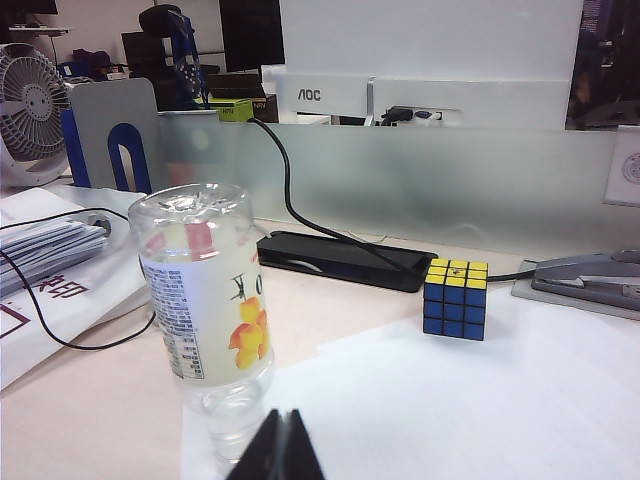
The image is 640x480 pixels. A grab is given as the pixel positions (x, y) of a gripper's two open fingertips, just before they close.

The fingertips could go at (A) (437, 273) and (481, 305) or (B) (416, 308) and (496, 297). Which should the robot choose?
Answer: B

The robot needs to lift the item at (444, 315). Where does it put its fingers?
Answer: [[417, 294], [496, 304]]

